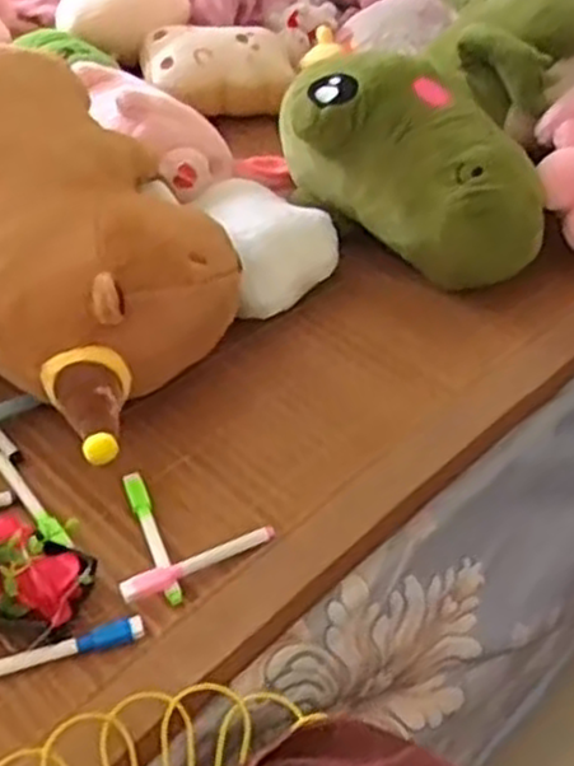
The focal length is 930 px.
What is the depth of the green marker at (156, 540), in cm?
65.5
